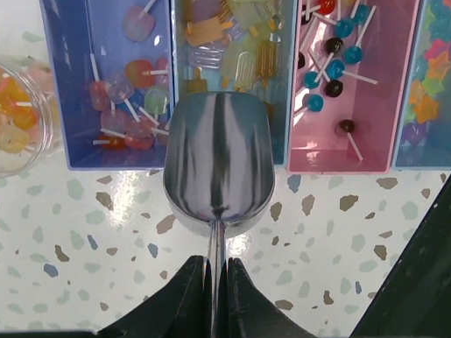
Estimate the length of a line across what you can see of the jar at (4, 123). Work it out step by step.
Actual size ≈ 9.5 cm
Edges: (4, 56), (4, 176)
Apparent size = 176 - 56 = 120 px
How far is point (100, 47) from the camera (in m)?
0.260
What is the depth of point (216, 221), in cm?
14.7
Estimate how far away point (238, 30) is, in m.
0.256
